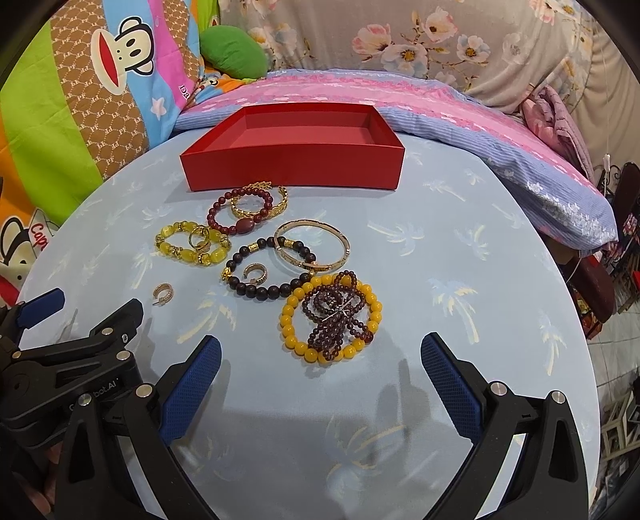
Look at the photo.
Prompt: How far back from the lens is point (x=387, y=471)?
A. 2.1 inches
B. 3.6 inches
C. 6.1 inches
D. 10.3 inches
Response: B.

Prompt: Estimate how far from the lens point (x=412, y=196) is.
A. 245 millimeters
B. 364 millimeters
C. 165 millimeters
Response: A.

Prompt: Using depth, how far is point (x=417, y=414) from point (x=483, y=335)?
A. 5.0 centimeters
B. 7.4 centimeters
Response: B.

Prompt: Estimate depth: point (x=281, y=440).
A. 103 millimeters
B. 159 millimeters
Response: A.

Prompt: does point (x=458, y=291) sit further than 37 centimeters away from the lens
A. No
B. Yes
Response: A.

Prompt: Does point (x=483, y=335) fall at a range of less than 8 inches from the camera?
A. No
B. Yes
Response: B.

